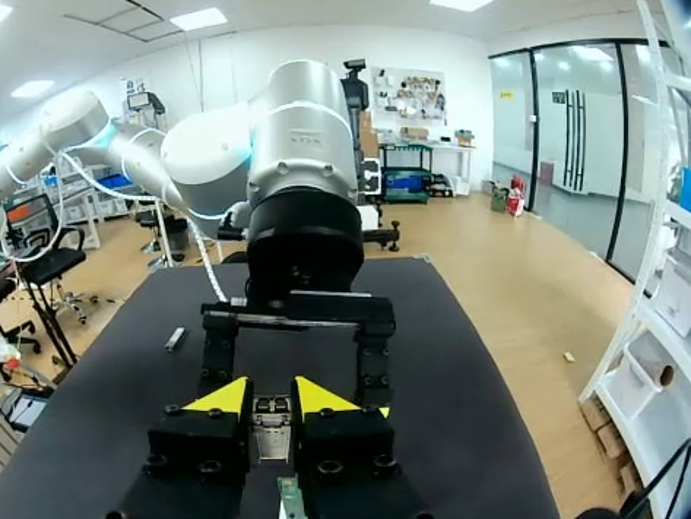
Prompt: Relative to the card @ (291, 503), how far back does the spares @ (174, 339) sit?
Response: Compared with the card @ (291, 503), the spares @ (174, 339) is farther from the lens by 0.3 meters.

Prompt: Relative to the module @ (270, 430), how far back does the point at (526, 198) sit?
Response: Compared with the module @ (270, 430), the point at (526, 198) is farther from the lens by 3.7 meters.

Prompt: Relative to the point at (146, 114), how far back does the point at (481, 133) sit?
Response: Compared with the point at (146, 114), the point at (481, 133) is farther from the lens by 1.0 meters.

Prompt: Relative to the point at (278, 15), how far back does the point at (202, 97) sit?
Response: Compared with the point at (278, 15), the point at (202, 97) is farther from the lens by 0.5 meters.

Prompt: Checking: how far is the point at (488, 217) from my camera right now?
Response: The distance between the lens and the point at (488, 217) is 3.4 meters.

